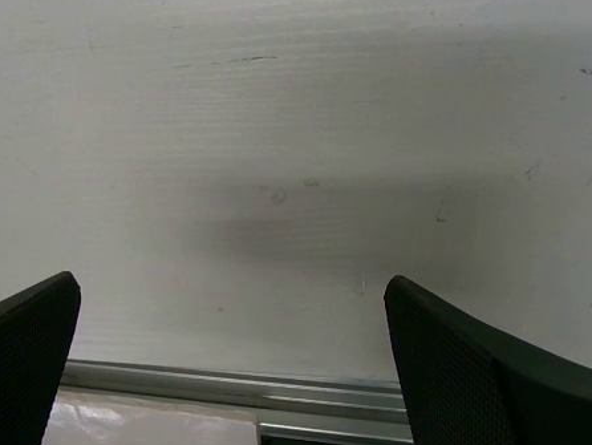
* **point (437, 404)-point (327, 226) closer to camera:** Point (437, 404)
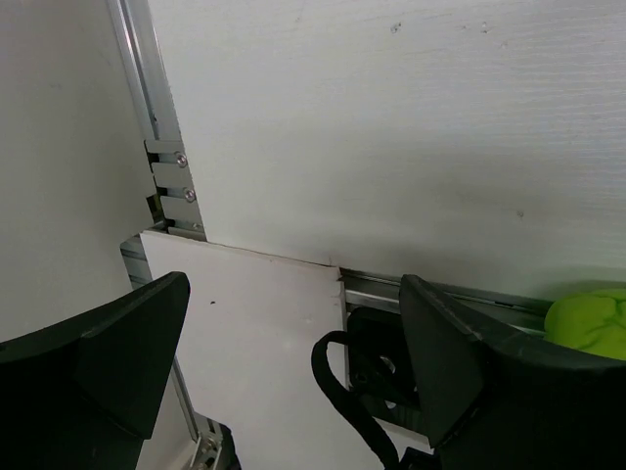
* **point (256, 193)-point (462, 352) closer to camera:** Point (462, 352)
